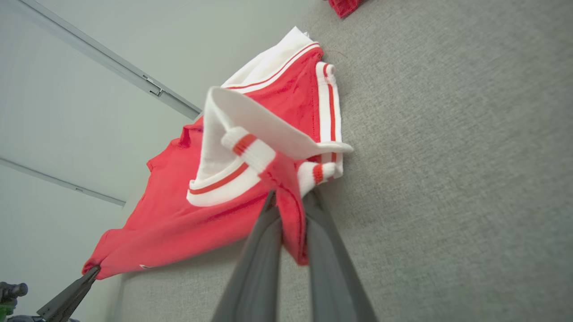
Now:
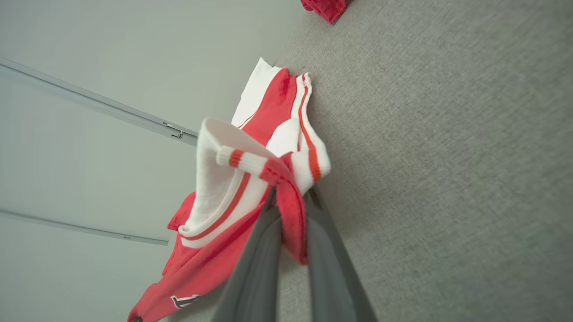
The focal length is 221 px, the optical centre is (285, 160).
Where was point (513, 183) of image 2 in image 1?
[459, 178]
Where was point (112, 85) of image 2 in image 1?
[95, 23]
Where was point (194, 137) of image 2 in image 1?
[174, 98]
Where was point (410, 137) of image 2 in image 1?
[388, 132]
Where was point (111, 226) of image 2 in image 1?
[64, 174]
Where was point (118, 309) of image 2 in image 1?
[58, 261]
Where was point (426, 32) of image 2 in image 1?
[421, 47]
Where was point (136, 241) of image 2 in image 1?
[89, 195]
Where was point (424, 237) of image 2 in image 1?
[382, 212]
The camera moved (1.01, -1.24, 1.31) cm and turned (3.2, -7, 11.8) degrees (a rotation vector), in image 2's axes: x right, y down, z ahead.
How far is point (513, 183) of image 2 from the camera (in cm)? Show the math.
In image 1: (459, 178)
Lens distortion: too large to triangulate
Estimated depth ≈ 7.7 cm
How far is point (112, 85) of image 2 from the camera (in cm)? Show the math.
In image 1: (95, 23)
Lens distortion: too large to triangulate
Estimated depth ≈ 67.0 cm
